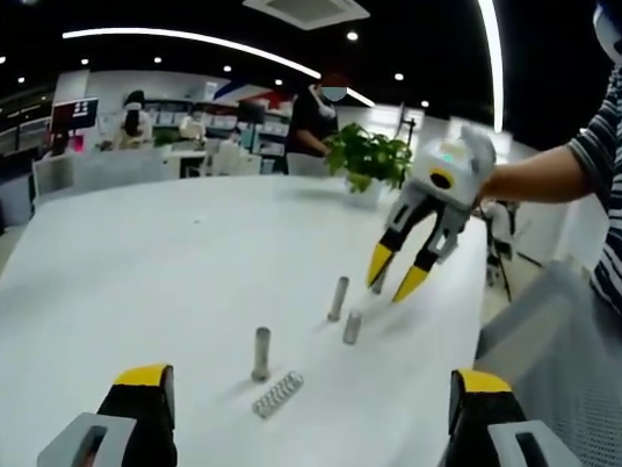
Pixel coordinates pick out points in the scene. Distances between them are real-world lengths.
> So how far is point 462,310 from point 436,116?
About 5.1 m apart.
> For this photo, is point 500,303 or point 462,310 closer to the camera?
point 462,310
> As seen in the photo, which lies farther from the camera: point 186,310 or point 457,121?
I think point 457,121.
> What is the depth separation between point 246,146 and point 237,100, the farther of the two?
Estimated 0.8 m.
